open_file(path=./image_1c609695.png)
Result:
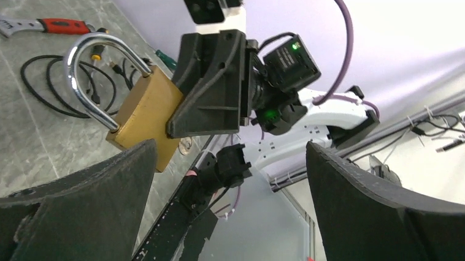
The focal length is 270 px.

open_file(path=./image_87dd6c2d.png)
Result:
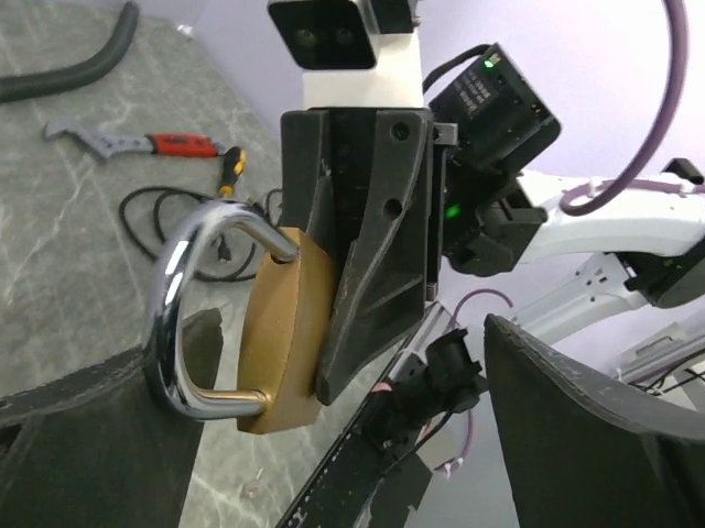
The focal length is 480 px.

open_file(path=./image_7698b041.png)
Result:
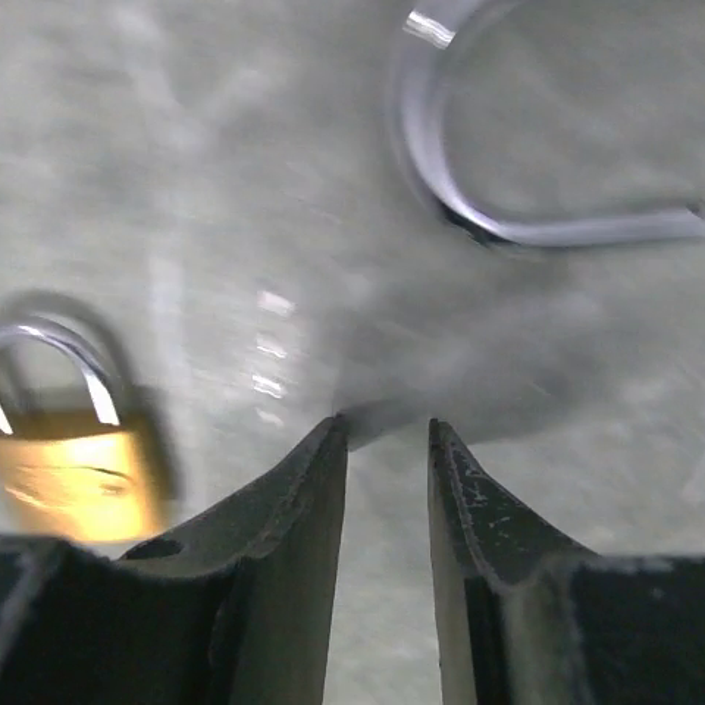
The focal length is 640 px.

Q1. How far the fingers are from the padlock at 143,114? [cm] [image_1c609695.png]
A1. ~7.2 centimeters

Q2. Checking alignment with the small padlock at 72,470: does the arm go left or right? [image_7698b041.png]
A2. Left

